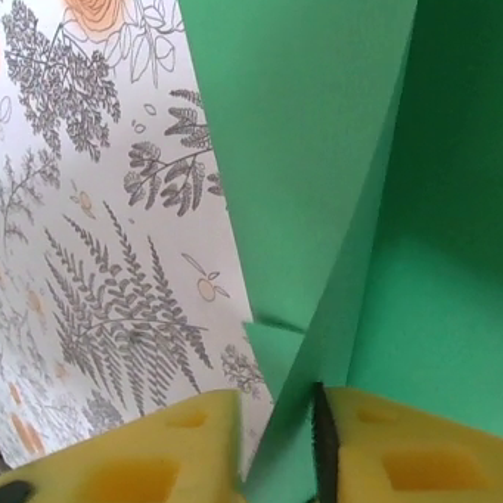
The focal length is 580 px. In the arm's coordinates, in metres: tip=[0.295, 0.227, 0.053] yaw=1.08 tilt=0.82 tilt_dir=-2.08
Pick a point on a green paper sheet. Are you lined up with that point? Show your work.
Green paper sheet: at (452, 303)
Where the gripper would land if it went straight down: (415, 312)
Offset right in the picture ≈ 0.007 m
Offset up in the picture ≈ 0.006 m
Picture right, in the arm's axes = (cos(yaw), sin(yaw)) = (cos(1.08), sin(1.08)) = (0.471, 0.882)
Picture up, in the arm's axes = (-sin(yaw), cos(yaw)) = (-0.882, 0.471)
Move = offset right × picture right + offset up × picture up = 0.007 × (0.471, 0.882) + 0.006 × (-0.882, 0.471) = (-0.002, 0.009) m
Goal = tip + move = (0.295, 0.227) + (-0.002, 0.009) = (0.293, 0.236) m
Length of the move = √((-0.002)² + 0.009²) = 0.009 m
Lined up (within 0.02 m)? 0.009 < 0.02, so yes
